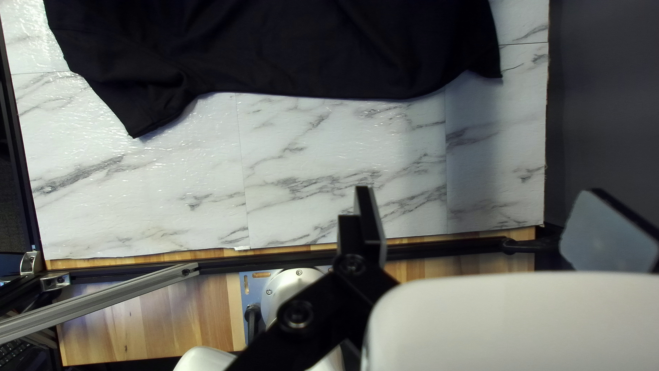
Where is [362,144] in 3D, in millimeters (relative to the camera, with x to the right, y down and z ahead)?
(61, -61, 542)

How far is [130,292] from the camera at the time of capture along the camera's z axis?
0.481 metres

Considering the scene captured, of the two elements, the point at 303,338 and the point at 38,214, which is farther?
the point at 38,214

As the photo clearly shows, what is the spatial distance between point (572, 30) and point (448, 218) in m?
0.320

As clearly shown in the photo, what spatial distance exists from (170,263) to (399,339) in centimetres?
55.7

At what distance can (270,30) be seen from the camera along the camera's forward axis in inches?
20.15

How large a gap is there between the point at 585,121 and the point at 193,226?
0.593 meters

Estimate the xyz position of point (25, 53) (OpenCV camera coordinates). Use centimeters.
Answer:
(-40.8, -18.3, 50.2)

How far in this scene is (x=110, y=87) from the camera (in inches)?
19.98

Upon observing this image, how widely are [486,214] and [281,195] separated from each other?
12.71 inches

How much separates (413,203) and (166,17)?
444 mm

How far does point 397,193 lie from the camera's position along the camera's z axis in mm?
557

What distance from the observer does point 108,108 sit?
1.699 feet

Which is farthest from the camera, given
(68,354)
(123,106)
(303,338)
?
(68,354)

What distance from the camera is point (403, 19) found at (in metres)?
0.509

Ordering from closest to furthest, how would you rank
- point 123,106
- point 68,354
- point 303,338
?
point 303,338 → point 123,106 → point 68,354

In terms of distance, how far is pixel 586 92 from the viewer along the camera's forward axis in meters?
0.512

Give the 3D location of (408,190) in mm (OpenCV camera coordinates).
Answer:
(134, 8, 557)

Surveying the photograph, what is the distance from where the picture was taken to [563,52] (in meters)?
0.533

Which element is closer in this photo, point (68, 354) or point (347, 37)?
point (347, 37)

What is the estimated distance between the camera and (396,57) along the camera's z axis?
515 millimetres

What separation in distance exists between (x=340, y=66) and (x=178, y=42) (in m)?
0.229
